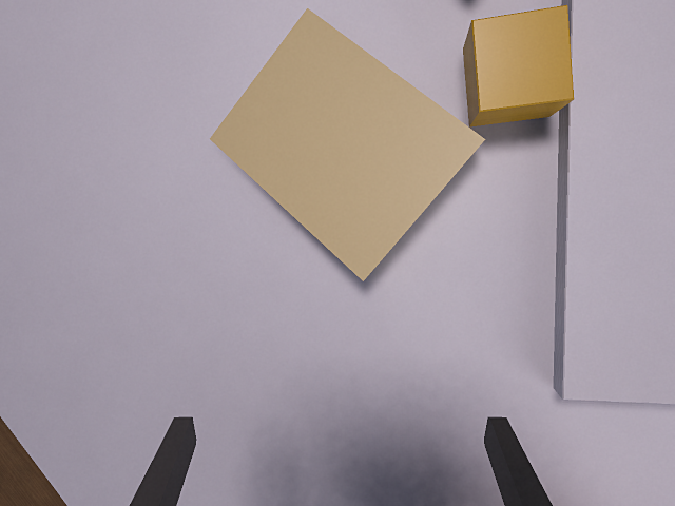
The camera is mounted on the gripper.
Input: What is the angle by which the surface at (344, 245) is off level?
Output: 13 degrees.
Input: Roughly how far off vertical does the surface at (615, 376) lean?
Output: 90 degrees.
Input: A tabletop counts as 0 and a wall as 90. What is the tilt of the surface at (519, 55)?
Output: 0 degrees.
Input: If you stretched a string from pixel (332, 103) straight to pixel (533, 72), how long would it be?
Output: 0.087m.
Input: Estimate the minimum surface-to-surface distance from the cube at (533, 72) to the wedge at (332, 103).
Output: 0.004m.
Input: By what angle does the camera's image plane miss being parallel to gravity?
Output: 80 degrees.
